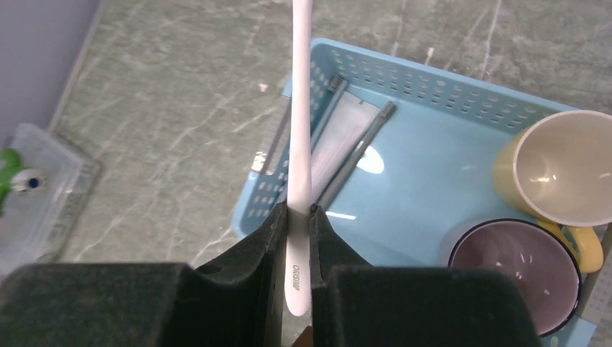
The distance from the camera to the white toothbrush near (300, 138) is 129 mm.
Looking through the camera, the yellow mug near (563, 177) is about 274 mm away.
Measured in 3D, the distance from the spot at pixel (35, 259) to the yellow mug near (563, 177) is 669 mm.
